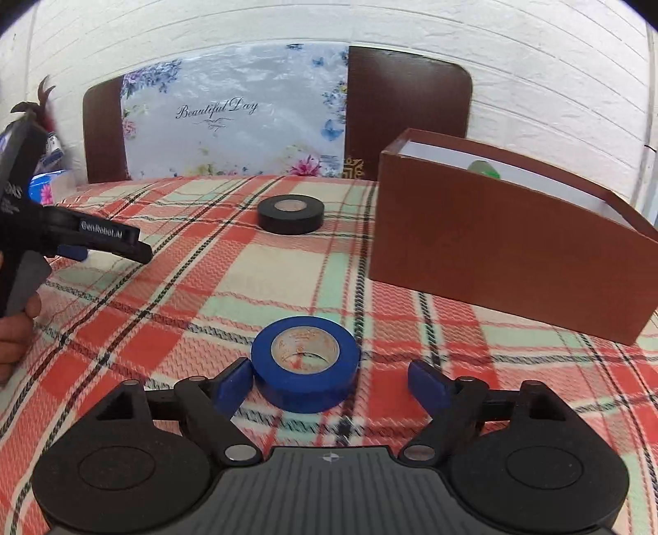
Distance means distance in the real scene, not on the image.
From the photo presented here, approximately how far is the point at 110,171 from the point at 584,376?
2.853 ft

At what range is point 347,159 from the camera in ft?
1.611

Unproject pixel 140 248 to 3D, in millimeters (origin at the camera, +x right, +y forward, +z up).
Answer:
(-164, 221, 35)

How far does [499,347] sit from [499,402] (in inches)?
4.73

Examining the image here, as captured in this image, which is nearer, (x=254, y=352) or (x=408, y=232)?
(x=254, y=352)

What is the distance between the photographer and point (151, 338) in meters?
0.172

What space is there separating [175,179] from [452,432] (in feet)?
1.920

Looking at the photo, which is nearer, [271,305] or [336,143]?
[271,305]

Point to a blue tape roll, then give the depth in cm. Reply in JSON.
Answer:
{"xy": [304, 361], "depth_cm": 14.5}

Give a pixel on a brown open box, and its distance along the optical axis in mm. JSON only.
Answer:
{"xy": [493, 247], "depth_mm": 198}

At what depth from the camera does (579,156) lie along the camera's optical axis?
424 millimetres

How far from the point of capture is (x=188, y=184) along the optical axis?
448mm

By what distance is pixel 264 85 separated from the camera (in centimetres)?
42.9

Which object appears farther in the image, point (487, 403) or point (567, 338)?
point (567, 338)

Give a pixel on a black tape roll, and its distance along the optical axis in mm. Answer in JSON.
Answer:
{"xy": [289, 214], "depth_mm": 315}

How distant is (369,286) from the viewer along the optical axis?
24.1cm

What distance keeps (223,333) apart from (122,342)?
7.3 centimetres

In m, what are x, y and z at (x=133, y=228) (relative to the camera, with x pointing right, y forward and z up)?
(-0.162, 0.205, 0.050)

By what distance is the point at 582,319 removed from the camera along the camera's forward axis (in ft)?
0.645

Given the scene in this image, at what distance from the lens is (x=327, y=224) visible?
0.339 meters

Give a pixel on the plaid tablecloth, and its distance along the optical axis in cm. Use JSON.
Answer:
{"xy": [172, 288], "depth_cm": 21.9}
